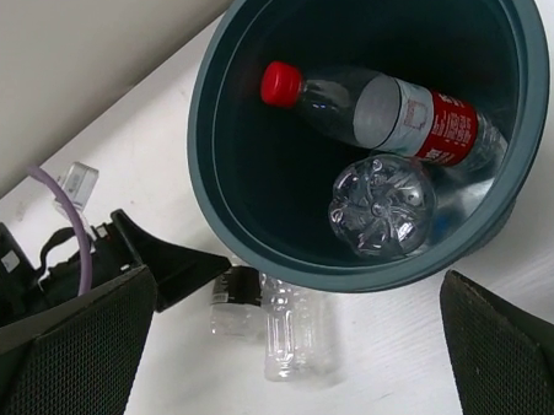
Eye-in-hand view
* **the spot at (x=433, y=349) observed depth (millimetres):** 465
* **front-most of the spot at (x=28, y=285), the spot at (x=420, y=199):** spot at (x=420, y=199)
* **camera-nearest of the spot at (x=499, y=263) and the spot at (x=292, y=242):** spot at (x=292, y=242)
* **spatial distance the spot at (x=420, y=199) to the spot at (x=118, y=221) (millimetres):** 277
* **the spot at (x=100, y=357) or the spot at (x=118, y=221) farther away:** spot at (x=118, y=221)
